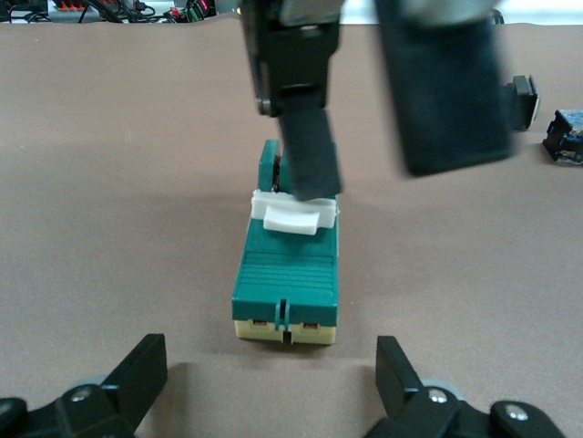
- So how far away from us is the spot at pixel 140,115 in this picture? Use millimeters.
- 339 mm
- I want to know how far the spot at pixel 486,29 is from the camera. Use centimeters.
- 9.4 cm
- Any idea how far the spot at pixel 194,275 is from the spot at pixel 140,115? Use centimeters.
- 22.1 cm
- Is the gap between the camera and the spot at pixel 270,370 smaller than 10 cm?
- no
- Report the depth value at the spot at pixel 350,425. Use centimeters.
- 13.2 cm
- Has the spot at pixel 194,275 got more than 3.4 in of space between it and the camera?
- yes
